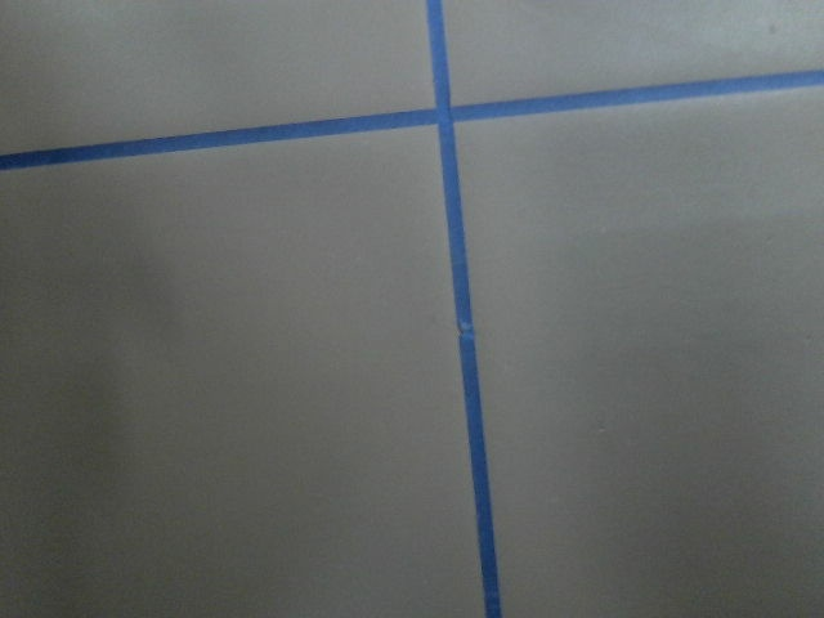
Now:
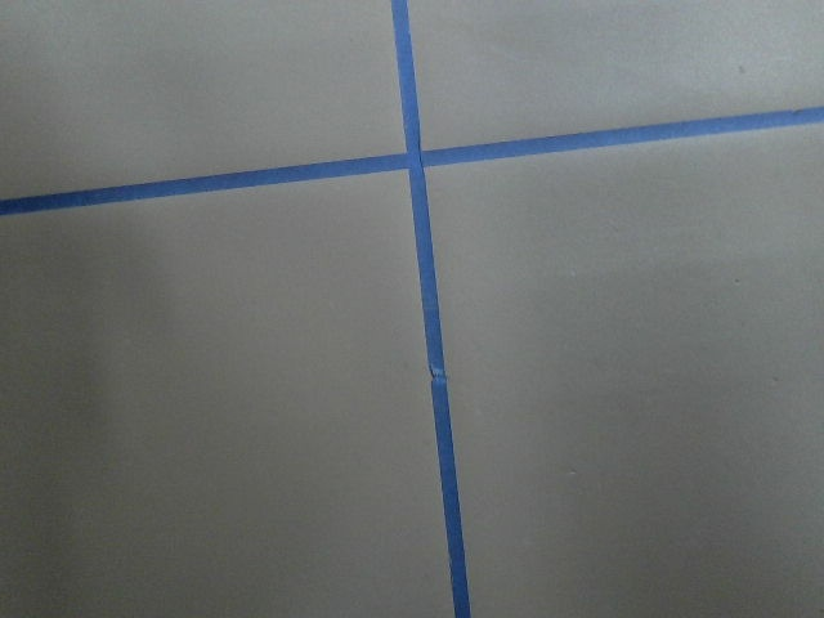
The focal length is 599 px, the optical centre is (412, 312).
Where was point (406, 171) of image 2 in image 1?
[435, 127]
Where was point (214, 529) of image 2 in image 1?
[237, 485]
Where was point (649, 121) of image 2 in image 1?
[679, 79]
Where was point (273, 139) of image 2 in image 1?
[303, 94]
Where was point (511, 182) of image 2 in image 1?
[541, 138]
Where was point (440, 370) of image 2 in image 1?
[468, 325]
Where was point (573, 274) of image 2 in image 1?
[603, 231]
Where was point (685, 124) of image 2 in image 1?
[716, 82]
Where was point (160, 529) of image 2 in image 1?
[183, 484]
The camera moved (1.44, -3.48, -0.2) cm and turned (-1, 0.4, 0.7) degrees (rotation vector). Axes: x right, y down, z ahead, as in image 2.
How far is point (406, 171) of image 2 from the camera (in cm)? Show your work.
Same point in image 1: (435, 127)
Lens distortion: small
Corrected for the turn = (435, 127) rotated by (1, -0.4, -0.7) degrees = (429, 115)
Parallax in y = 115 - 171 = -56 px
Pixels from centre = 115 - 312 = -197 px
Depth = (focal length · move down - pixels from centre · move ahead) / parallax = (599 · (-3.48) - (-197) · (-0.2)) / (-56) = (-2084.52 - 39.4) / (-56) = -2123.92 / (-56) = 37.9 cm
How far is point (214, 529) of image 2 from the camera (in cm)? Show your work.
Same point in image 1: (237, 485)
Lens distortion: small
Corrected for the turn = (237, 485) rotated by (1, -0.4, -0.7) degrees = (235, 476)
Parallax in y = 476 - 529 = -53 px
Pixels from centre = 476 - 312 = 164 px
Depth = (focal length · move down - pixels from centre · move ahead) / parallax = (599 · (-3.48) - 164 · (-0.2)) / (-53) = (-2084.52 - (-32.8)) / (-53) = -2051.72 / (-53) = 38.7 cm
